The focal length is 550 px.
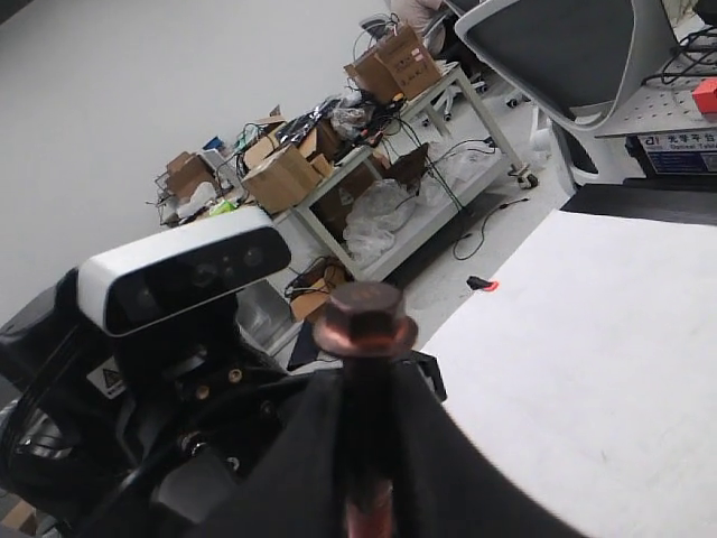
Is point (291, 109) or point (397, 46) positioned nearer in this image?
point (397, 46)

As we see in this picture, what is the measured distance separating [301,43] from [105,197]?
5.561 feet

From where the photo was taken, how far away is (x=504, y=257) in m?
2.32

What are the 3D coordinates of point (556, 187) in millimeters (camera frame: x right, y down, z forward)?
(873, -275, 2498)

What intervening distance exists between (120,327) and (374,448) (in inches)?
4.91

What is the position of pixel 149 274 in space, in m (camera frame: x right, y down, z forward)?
(-0.075, 0.009, 0.194)

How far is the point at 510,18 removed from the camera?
3.799ft

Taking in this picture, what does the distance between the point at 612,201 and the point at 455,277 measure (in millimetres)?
1696

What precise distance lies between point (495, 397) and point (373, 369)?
1.826ft

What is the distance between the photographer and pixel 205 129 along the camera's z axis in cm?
383.5

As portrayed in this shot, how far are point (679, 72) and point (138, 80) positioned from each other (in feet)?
11.77

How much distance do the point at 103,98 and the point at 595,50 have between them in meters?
3.35

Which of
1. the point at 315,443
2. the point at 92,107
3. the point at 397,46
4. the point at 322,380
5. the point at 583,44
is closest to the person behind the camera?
the point at 315,443

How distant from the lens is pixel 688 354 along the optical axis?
503mm

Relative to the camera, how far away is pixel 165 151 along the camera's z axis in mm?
3785

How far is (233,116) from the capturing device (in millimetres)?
3860

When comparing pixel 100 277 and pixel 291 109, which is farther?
pixel 291 109

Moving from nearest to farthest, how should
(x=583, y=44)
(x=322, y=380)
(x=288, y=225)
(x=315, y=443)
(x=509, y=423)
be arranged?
(x=315, y=443), (x=322, y=380), (x=509, y=423), (x=583, y=44), (x=288, y=225)

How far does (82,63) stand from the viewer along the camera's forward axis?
3.54 m

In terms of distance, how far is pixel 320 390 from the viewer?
10.0 cm

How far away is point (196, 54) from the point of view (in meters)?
3.73

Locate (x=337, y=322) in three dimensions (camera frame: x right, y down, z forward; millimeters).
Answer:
(-5, 14, 105)

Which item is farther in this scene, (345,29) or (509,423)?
(345,29)
